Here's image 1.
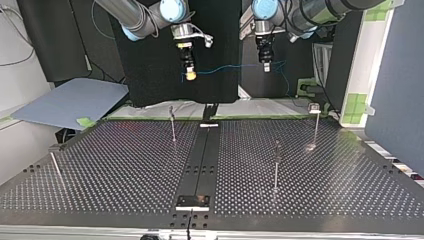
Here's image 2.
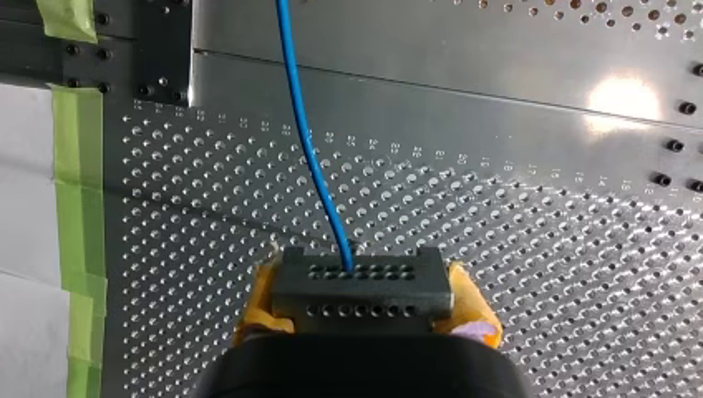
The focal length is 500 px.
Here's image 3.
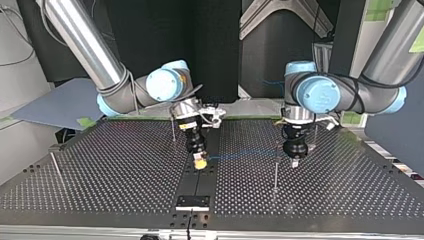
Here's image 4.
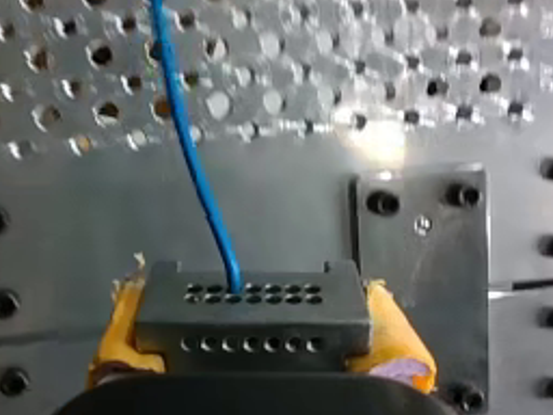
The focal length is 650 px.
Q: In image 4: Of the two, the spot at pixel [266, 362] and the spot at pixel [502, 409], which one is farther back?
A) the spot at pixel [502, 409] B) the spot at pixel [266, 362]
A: A) the spot at pixel [502, 409]
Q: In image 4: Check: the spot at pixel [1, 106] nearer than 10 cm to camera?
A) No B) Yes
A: A) No
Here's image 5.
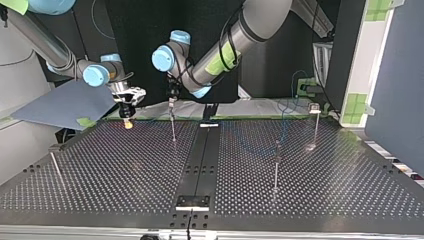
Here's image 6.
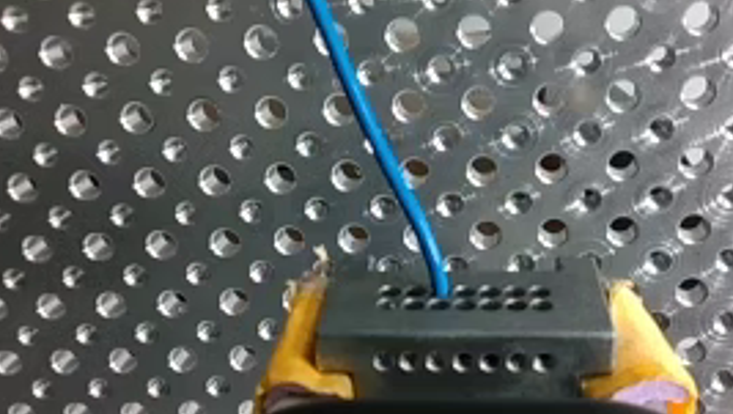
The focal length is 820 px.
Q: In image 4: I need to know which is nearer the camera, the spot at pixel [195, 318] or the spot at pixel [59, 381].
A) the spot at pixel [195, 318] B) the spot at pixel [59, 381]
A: A) the spot at pixel [195, 318]
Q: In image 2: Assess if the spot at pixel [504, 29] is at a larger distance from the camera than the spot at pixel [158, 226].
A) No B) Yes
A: A) No
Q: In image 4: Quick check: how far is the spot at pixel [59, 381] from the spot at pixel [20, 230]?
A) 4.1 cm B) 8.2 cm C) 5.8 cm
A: C) 5.8 cm
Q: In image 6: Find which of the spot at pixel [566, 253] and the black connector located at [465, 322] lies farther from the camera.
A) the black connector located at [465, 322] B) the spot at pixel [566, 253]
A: B) the spot at pixel [566, 253]
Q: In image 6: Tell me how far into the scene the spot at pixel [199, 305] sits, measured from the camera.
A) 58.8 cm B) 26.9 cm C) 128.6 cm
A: B) 26.9 cm
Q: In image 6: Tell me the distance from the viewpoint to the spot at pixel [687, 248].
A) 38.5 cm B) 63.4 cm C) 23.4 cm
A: C) 23.4 cm
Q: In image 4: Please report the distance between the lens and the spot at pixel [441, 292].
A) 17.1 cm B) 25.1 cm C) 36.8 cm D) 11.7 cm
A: B) 25.1 cm
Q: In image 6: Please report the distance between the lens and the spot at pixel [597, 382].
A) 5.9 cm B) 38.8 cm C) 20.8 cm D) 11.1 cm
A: D) 11.1 cm
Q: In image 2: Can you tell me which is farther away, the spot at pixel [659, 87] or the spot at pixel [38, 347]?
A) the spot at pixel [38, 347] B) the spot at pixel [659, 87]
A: A) the spot at pixel [38, 347]
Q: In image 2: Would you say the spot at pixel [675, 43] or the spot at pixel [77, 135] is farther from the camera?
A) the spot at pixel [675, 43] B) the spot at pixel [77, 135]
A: B) the spot at pixel [77, 135]
